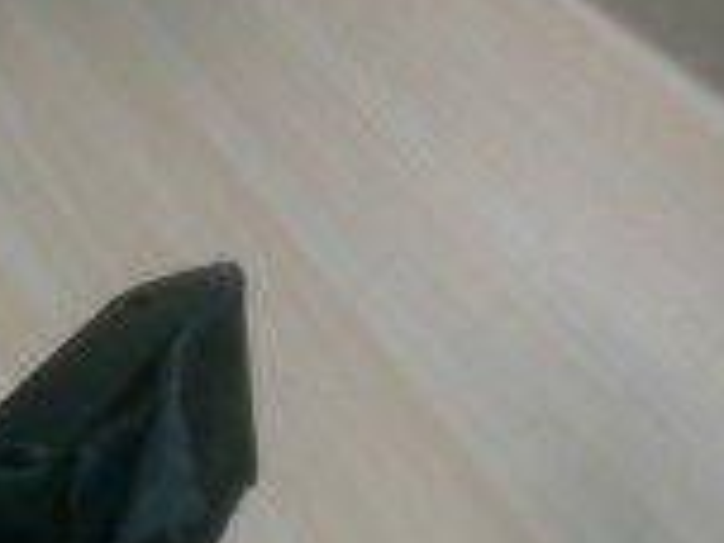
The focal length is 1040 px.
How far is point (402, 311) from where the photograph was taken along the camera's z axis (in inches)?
7.95

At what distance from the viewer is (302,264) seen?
214 mm

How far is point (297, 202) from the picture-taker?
222mm

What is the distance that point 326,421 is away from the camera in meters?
0.194

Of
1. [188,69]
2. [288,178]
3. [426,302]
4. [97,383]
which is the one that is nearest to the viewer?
[97,383]

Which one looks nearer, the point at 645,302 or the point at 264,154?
the point at 645,302

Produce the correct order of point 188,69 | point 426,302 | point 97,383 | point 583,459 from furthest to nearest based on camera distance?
point 188,69, point 426,302, point 583,459, point 97,383

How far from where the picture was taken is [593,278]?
194 mm

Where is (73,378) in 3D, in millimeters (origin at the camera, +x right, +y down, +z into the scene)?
(-21, 8, 80)

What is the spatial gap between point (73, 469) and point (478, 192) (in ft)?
0.495

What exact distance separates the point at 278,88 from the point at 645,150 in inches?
3.36

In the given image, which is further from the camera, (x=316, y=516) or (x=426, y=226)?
(x=426, y=226)

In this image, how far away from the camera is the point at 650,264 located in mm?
193

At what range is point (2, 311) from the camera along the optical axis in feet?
0.745

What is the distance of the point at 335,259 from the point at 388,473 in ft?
0.156

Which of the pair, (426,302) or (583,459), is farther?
(426,302)

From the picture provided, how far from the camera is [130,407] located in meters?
0.078

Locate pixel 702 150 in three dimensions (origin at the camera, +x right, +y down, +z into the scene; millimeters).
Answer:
(69, -25, 203)

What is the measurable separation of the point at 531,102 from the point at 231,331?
140 millimetres

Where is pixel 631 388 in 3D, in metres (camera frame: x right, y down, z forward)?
(0.048, 0.021, 0.181)

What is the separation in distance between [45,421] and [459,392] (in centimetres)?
12.3

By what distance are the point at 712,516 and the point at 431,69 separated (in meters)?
0.117

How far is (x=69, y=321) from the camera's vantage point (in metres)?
0.221
